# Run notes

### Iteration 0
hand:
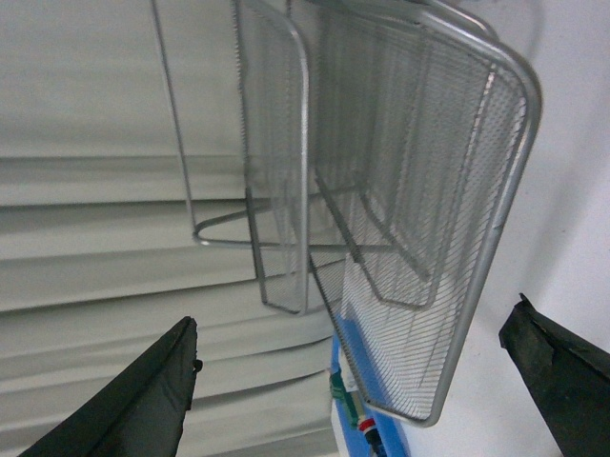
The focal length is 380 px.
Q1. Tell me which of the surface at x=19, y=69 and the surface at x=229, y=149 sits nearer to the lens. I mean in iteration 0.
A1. The surface at x=19, y=69


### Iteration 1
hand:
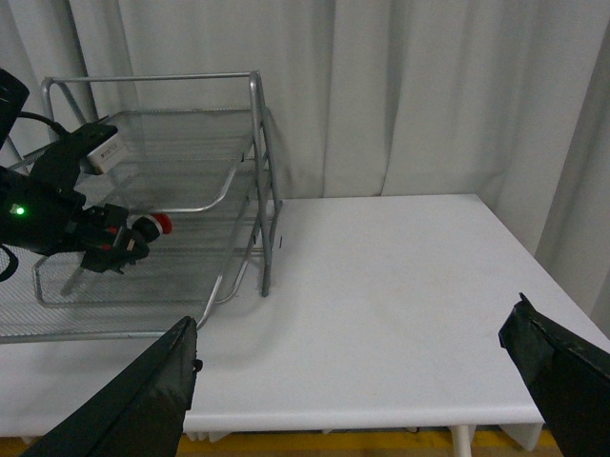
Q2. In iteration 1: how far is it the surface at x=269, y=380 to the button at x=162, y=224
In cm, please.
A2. Around 20.4cm


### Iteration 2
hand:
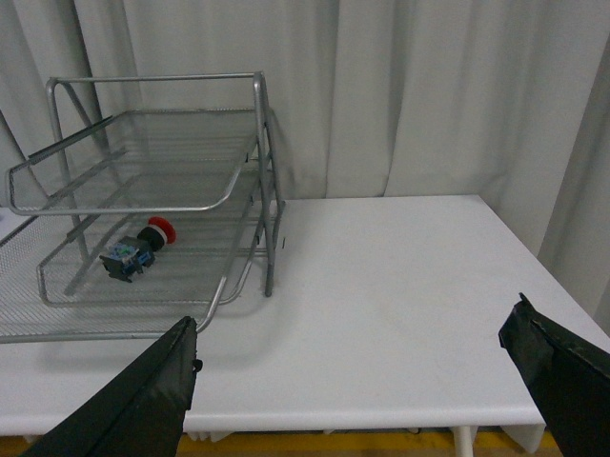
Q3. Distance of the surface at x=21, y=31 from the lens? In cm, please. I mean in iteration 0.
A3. Around 42.8cm

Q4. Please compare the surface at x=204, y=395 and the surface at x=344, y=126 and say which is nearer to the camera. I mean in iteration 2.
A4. The surface at x=204, y=395

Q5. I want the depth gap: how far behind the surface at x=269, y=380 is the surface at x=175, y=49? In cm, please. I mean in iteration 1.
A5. Around 18.6cm

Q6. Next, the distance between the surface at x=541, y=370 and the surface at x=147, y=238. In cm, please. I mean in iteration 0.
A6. Around 57.4cm

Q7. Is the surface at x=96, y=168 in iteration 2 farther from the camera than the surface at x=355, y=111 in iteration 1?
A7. Nope

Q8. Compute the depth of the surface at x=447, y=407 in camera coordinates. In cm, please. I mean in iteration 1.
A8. Around 36.7cm

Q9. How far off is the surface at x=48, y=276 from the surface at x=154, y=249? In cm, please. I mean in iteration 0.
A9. Around 15.5cm

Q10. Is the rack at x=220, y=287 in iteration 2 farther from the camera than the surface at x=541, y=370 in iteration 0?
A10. Yep

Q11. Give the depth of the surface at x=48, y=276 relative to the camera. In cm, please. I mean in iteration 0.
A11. Around 56.5cm

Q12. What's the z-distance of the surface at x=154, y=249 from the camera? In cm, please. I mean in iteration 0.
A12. Around 61.5cm

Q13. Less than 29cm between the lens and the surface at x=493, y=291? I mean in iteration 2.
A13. Nope

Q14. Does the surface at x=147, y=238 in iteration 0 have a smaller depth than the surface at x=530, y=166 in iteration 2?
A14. Yep

